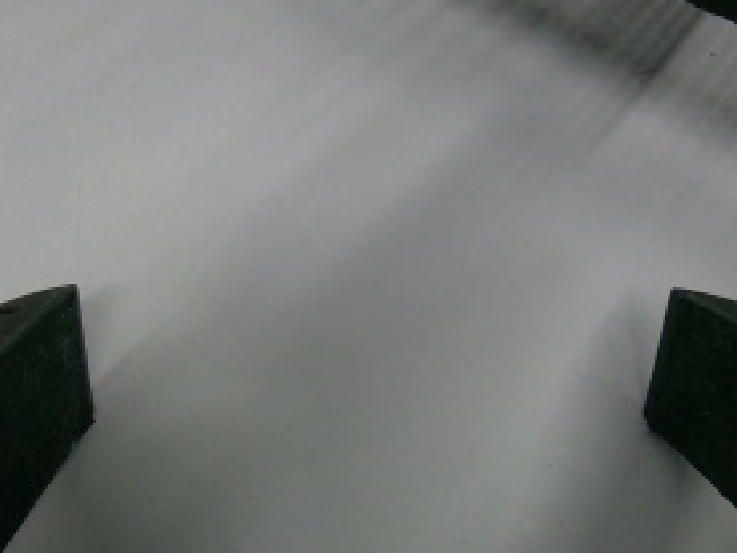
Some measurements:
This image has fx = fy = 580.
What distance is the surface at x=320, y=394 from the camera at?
12.5cm
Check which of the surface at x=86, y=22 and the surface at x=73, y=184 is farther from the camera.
The surface at x=86, y=22
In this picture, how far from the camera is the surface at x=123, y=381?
12.1cm
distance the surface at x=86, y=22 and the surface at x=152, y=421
12.5cm
